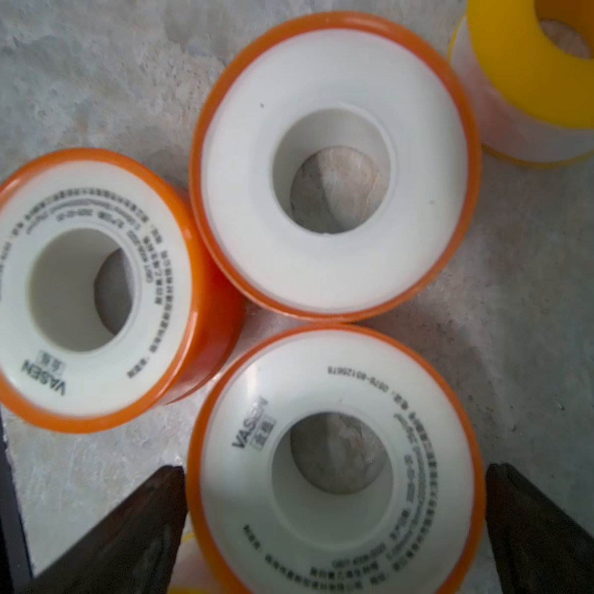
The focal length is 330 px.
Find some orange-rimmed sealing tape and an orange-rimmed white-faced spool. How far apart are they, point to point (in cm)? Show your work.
Orange-rimmed sealing tape: at (339, 79), depth: about 8.6 cm
Orange-rimmed white-faced spool: at (82, 205), depth: about 8.9 cm
Offset across the image: about 7.5 cm
Depth offset = 8.9 - 8.6 = 0.3 cm
Straight-line distance = sqrt(offset across the image^2 + depth offset^2) = sqrt(7.5^2 + 0.3^2) = 7.5 cm
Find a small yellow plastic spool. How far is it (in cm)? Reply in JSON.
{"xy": [554, 104], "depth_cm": 8.3}
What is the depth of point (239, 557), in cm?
8.0
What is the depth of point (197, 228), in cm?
8.7
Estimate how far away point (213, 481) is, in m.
0.083
